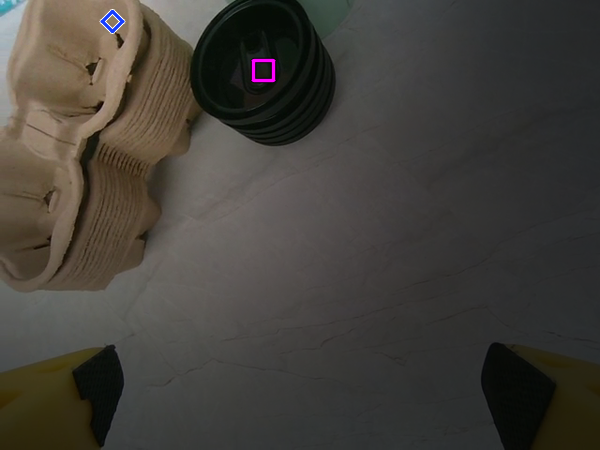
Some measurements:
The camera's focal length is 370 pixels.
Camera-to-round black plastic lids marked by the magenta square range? From the look of it, the round black plastic lids marked by the magenta square is 25.1 cm from the camera.
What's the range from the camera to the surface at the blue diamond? The picture puts the surface at the blue diamond at a depth of 24.8 cm.
